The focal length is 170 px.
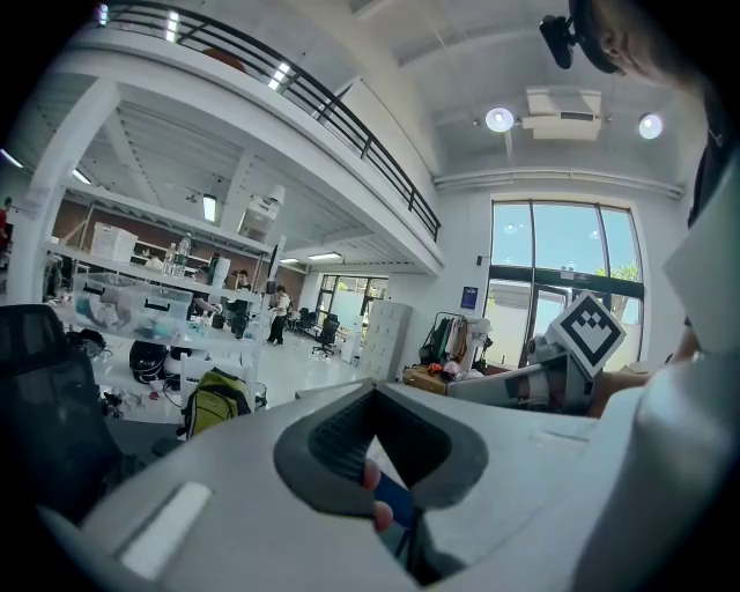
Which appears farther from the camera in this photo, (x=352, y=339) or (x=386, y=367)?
(x=352, y=339)

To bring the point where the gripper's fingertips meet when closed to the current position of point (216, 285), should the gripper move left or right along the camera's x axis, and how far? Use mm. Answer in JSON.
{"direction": "left", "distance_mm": 1115}

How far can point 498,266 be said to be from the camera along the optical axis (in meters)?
3.12

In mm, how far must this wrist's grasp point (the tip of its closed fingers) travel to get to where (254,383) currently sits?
1665

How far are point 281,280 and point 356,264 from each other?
249.2 centimetres

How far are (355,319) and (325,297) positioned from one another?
170.4 cm

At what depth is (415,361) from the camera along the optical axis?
12.140ft

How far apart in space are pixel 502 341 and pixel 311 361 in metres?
4.11

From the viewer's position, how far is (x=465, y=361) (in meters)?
3.02

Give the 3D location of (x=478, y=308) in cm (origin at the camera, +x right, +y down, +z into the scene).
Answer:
(205.7, 15.9, 307.8)

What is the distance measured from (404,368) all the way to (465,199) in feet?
13.89

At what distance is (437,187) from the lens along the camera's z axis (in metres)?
3.75

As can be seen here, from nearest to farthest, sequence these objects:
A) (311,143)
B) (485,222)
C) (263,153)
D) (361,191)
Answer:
(263,153), (311,143), (361,191), (485,222)

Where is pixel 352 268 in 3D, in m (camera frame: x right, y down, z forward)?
(-0.620, -0.976, 5.389)

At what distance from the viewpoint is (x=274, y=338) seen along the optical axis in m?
4.36

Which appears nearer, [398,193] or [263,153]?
[263,153]

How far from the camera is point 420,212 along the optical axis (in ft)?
10.51

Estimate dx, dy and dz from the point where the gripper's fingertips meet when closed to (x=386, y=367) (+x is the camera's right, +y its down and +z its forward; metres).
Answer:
(0.315, 1.406, 3.524)

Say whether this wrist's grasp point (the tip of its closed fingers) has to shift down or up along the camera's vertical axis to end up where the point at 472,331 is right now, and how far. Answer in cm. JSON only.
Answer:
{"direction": "down", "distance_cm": 51.0}

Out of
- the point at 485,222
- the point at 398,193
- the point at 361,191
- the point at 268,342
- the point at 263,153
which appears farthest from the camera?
the point at 268,342

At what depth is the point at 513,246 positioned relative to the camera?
298.3 centimetres

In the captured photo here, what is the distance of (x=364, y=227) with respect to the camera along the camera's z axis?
2.67m

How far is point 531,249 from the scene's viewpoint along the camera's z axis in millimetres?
2745

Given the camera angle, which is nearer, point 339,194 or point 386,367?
point 339,194

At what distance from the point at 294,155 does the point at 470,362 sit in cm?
392.0

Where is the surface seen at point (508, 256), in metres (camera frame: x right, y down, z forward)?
(2.841, -0.917, 3.045)

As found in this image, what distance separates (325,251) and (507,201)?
4.47 m
